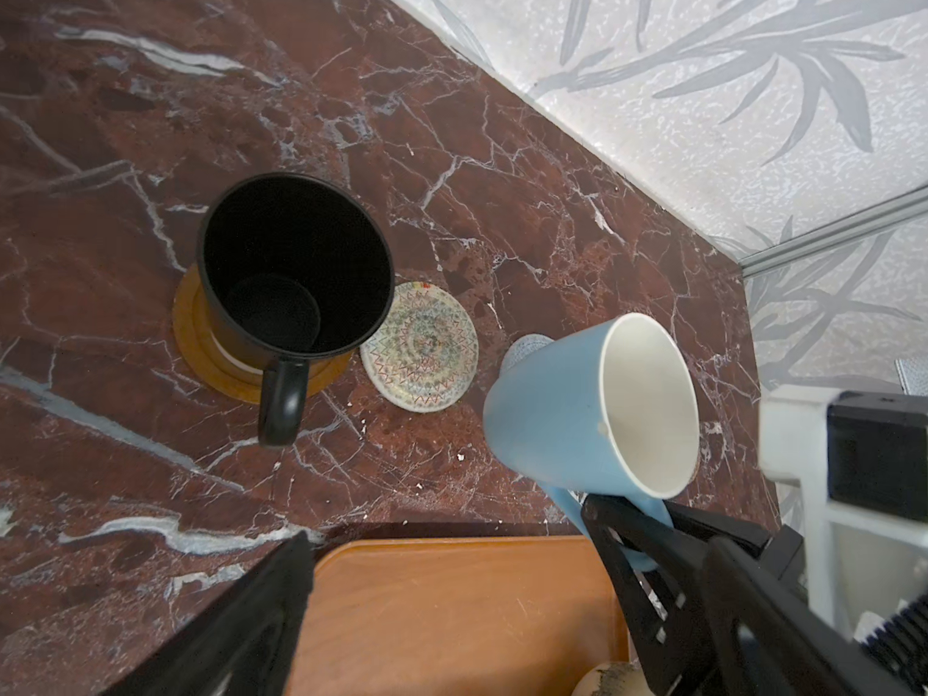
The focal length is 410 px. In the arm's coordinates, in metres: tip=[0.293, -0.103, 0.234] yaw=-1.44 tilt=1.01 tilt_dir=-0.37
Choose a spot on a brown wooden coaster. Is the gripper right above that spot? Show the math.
Brown wooden coaster: at (191, 337)
Spot straight below the gripper: (284, 524)
Offset right in the picture ≈ -0.070 m
Offset up in the picture ≈ 0.098 m
Picture right, in the arm's axes = (cos(yaw), sin(yaw)) = (cos(-1.44), sin(-1.44)) = (0.130, -0.991)
Picture up, in the arm's axes = (-sin(yaw), cos(yaw)) = (0.991, 0.130)
Move = offset right × picture right + offset up × picture up = -0.070 × (0.130, -0.991) + 0.098 × (0.991, 0.130) = (0.088, 0.082) m
New position = tip + move = (0.293, -0.103) + (0.088, 0.082) = (0.381, -0.021) m
Length of the move = √(0.088² + 0.082²) = 0.120 m
Lined up (within 0.02 m)? 0.120 ≥ 0.02, so no
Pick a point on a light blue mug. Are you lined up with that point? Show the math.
Light blue mug: at (587, 401)
Spot straight below the gripper: (284, 524)
Offset right in the picture ≈ 0.076 m
Offset up in the picture ≈ 0.050 m
Picture right, in the arm's axes = (cos(yaw), sin(yaw)) = (cos(-1.44), sin(-1.44)) = (0.130, -0.991)
Picture up, in the arm's axes = (-sin(yaw), cos(yaw)) = (0.991, 0.130)
Move = offset right × picture right + offset up × picture up = 0.076 × (0.130, -0.991) + 0.050 × (0.991, 0.130) = (0.059, -0.069) m
New position = tip + move = (0.293, -0.103) + (0.059, -0.069) = (0.352, -0.172) m
Length of the move = √(0.059² + (-0.069)²) = 0.091 m
Lined up (within 0.02 m)? 0.091 ≥ 0.02, so no
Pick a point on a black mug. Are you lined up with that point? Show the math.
Black mug: at (291, 267)
Spot straight below the gripper: (284, 524)
Offset right in the picture ≈ -0.027 m
Offset up in the picture ≈ 0.147 m
Picture right, in the arm's axes = (cos(yaw), sin(yaw)) = (cos(-1.44), sin(-1.44)) = (0.130, -0.991)
Picture up, in the arm's axes = (-sin(yaw), cos(yaw)) = (0.991, 0.130)
Move = offset right × picture right + offset up × picture up = -0.027 × (0.130, -0.991) + 0.147 × (0.991, 0.130) = (0.142, 0.046) m
New position = tip + move = (0.293, -0.103) + (0.142, 0.046) = (0.435, -0.057) m
Length of the move = √(0.142² + 0.046²) = 0.149 m
Lined up (within 0.02 m)? 0.149 ≥ 0.02, so no
